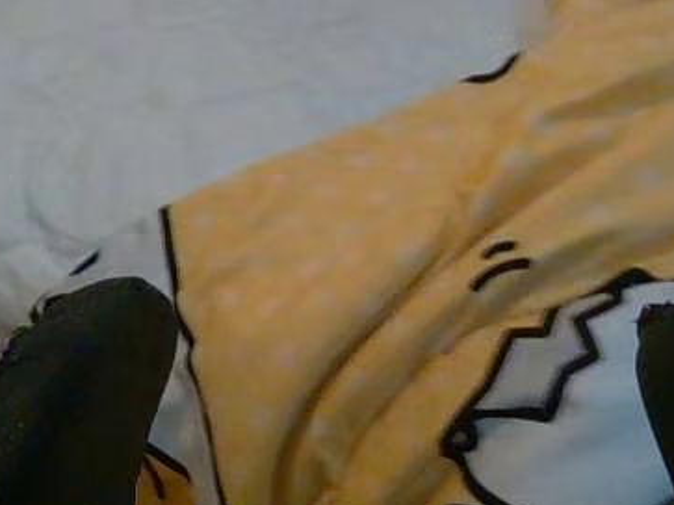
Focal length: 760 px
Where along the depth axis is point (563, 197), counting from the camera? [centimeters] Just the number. 32.1
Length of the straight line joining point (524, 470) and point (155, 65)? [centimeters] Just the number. 40.0
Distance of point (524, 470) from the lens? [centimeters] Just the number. 28.1
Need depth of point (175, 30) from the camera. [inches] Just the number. 22.9
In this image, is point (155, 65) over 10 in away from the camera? Yes
